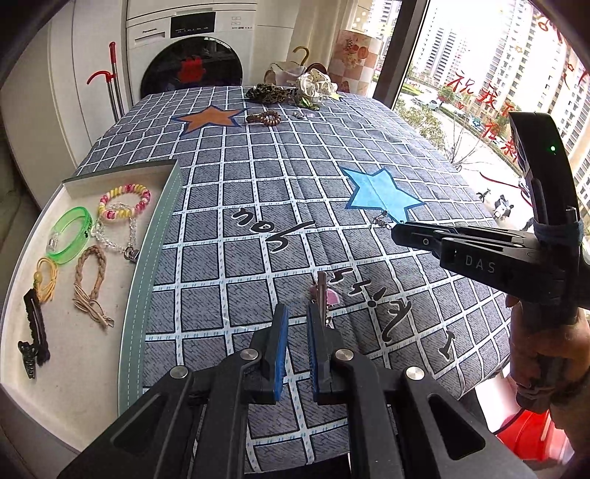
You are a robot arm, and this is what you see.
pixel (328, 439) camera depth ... 0.118 m
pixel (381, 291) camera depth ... 0.194 m
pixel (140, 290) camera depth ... 0.139 m
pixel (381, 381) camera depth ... 0.066 m
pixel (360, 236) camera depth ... 0.229 m
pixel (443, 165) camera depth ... 0.395 m
